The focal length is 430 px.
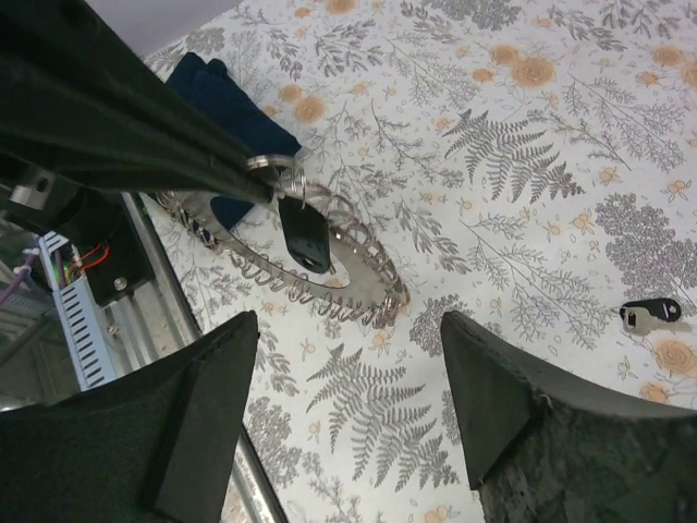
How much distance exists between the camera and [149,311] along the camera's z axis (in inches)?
18.27

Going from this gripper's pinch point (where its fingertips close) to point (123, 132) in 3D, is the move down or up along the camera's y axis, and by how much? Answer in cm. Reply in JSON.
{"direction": "up", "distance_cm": 6.0}

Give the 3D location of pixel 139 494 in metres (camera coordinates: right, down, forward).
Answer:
(-0.036, 0.038, 0.070)

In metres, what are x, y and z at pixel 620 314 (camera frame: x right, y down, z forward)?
(0.239, 0.043, 0.377)

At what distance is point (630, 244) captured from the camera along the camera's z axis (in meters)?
0.397

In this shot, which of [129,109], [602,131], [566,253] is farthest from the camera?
[602,131]

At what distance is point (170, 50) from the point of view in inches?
24.10

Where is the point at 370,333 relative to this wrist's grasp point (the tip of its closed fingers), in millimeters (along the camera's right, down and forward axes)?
(18, 46, 262)

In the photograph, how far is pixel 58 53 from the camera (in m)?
0.119

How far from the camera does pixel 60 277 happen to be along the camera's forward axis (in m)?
0.502

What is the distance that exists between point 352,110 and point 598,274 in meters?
0.323

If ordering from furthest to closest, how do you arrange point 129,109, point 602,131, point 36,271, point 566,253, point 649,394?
1. point 36,271
2. point 602,131
3. point 566,253
4. point 649,394
5. point 129,109

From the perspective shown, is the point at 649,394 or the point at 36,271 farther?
the point at 36,271

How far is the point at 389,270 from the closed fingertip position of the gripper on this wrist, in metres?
0.046

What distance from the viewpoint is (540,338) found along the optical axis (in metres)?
0.382

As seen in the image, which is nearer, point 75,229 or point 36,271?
point 75,229

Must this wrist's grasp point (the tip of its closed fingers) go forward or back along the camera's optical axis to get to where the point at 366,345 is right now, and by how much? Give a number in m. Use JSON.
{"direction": "forward", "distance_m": 0.258}

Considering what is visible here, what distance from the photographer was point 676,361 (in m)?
0.356

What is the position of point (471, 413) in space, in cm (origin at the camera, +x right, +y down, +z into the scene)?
(3.3, 4.0, 11.7)

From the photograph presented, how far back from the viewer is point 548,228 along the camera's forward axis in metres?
0.417

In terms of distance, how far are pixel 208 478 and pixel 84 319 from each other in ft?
1.502

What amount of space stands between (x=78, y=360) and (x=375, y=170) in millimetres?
383

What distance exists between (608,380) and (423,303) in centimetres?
17.0

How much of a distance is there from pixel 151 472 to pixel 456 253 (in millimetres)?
381

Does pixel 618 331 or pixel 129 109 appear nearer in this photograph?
pixel 129 109

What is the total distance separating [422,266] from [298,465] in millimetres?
219

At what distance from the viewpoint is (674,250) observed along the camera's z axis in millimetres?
388
